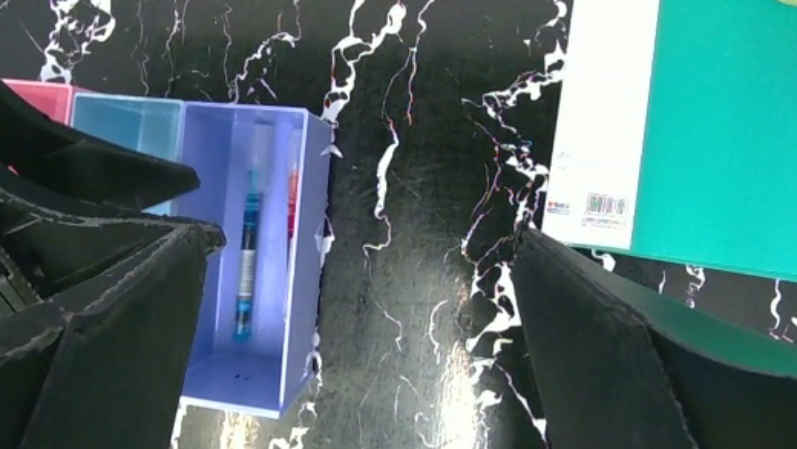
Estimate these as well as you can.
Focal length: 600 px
Distance from the claw tips to the blue pen is estimated at 26.5 centimeters.
